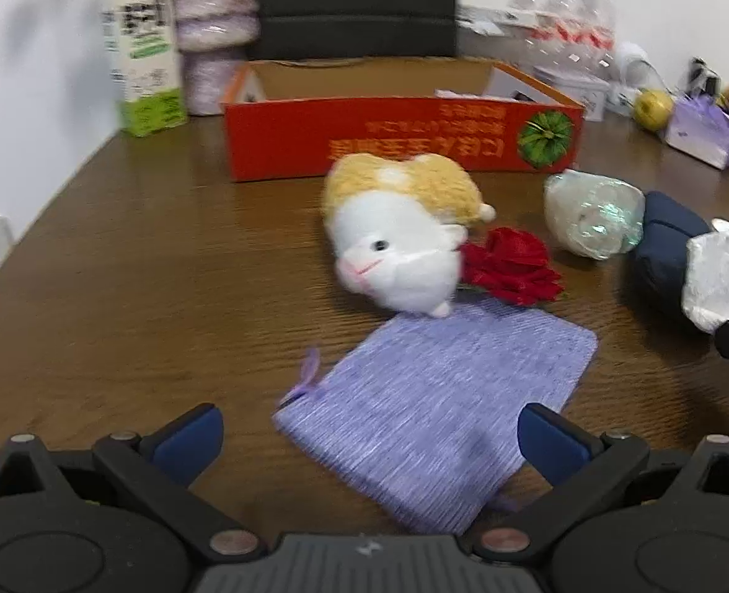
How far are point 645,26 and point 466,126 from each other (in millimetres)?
606

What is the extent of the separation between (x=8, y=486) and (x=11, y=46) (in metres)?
0.824

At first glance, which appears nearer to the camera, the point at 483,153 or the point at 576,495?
the point at 576,495

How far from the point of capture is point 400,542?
0.060 m

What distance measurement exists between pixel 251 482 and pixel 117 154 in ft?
1.493

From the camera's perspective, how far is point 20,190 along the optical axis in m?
0.676

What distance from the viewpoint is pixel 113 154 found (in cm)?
46.9

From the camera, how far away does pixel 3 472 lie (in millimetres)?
66

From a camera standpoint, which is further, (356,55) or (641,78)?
(641,78)

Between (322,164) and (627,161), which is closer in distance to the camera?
(322,164)

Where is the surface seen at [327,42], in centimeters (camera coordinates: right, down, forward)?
(-4.8, -32.3, 52.6)

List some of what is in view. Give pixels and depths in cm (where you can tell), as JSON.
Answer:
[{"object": "yellow-and-white plush toy", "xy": [404, 234], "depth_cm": 22.3}, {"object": "clear iridescent ball", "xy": [590, 215]}, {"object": "flat purple drawstring pouch", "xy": [435, 407], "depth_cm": 19.1}]

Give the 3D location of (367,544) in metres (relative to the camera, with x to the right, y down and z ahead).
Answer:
(0.000, 0.035, 0.060)

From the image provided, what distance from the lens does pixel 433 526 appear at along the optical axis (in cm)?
14.7

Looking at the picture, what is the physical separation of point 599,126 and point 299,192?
472 mm

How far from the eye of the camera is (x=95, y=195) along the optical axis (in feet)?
1.256

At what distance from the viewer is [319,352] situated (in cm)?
22.8

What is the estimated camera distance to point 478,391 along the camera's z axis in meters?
0.200
